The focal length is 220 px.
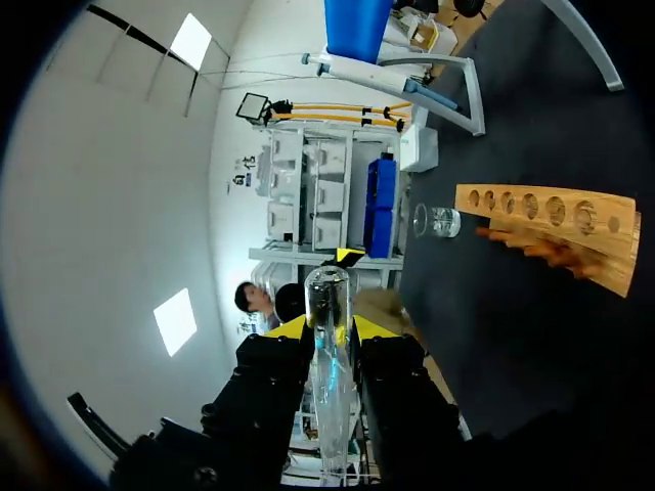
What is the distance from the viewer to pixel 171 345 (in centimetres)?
159.2

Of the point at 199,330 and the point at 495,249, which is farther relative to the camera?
the point at 199,330

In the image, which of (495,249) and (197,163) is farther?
(197,163)

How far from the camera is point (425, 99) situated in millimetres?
261

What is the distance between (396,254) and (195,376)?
2.923m

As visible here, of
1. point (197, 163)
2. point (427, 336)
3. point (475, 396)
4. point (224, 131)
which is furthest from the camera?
point (224, 131)

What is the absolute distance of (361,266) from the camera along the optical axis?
6.324ft

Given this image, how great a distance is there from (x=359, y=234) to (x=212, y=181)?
1.930 m

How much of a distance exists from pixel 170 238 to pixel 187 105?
4.714ft

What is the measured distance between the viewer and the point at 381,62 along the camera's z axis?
0.252 metres

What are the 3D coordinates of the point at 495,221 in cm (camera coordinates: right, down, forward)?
(23.6, -2.6, 24.5)

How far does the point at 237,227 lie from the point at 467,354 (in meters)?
2.591

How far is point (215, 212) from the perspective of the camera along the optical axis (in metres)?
2.430

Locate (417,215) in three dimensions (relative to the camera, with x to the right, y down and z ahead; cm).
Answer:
(17.4, -4.9, 41.6)

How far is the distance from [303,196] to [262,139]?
91.6 cm

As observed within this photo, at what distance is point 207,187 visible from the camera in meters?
2.336

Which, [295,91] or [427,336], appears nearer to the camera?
[427,336]

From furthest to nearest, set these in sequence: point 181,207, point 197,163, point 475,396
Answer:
point 197,163
point 181,207
point 475,396

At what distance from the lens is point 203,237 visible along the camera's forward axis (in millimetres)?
2375

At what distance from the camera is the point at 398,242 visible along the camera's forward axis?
2.214m

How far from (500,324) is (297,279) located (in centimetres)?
187.2

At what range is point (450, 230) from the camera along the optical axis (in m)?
0.378

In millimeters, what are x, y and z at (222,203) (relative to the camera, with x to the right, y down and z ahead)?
(-1347, -447, 2401)
